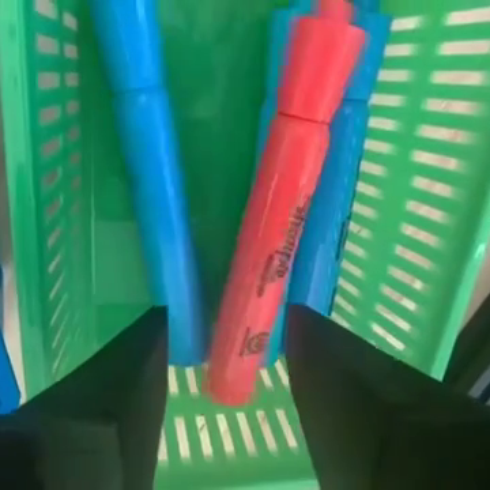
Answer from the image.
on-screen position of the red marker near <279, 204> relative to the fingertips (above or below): above
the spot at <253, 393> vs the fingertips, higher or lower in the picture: lower
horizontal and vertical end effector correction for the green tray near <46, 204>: 4.1 cm to the left, 3.1 cm up
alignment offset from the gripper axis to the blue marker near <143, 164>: 2.3 cm to the left, 3.5 cm up
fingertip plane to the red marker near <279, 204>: 2.0 cm
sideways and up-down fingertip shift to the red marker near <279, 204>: 1.4 cm to the right, 2.5 cm up
